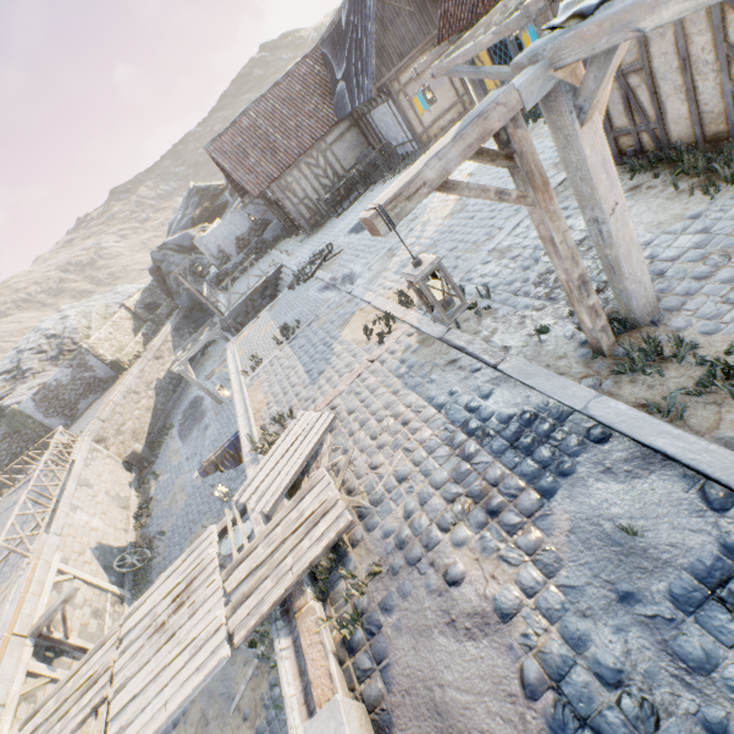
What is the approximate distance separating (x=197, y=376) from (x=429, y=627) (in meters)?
27.3

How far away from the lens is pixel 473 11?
399 inches

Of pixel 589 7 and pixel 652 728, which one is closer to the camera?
pixel 652 728

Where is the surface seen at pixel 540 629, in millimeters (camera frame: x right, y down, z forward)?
(1381, 2099, 3164)

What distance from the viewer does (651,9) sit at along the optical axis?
7.68 ft

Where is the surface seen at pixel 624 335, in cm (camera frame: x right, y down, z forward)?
(294, -36, 455)

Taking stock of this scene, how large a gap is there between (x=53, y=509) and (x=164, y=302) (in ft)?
82.6

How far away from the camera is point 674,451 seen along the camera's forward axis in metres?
3.40

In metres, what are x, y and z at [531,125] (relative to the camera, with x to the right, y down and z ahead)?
(4.56, -6.72, 10.97)

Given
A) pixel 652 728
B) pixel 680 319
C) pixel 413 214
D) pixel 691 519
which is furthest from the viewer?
pixel 413 214

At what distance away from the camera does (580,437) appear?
13.3 feet

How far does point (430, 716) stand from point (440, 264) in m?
3.66

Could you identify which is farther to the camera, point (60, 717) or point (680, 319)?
point (60, 717)

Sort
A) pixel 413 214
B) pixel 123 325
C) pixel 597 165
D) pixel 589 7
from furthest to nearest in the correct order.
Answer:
pixel 123 325 > pixel 413 214 > pixel 597 165 > pixel 589 7

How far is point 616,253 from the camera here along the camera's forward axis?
397 centimetres

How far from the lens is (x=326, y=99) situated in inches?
741

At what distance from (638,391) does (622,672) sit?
2450mm

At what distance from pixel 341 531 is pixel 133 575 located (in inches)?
524

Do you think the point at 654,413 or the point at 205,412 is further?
the point at 205,412

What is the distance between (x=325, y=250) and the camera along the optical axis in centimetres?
1566

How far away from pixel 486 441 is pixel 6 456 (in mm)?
33685

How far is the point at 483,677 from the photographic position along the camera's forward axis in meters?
3.18

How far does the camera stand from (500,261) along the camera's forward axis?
23.6 ft
